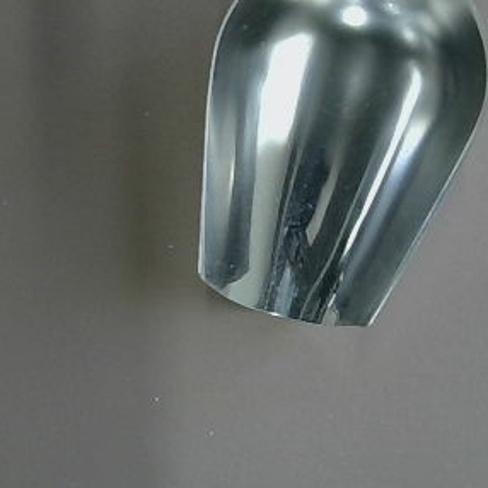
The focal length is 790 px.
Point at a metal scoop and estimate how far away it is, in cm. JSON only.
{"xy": [331, 137], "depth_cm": 29.8}
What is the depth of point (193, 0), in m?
0.32
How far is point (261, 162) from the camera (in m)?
0.30
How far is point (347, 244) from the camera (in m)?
0.30
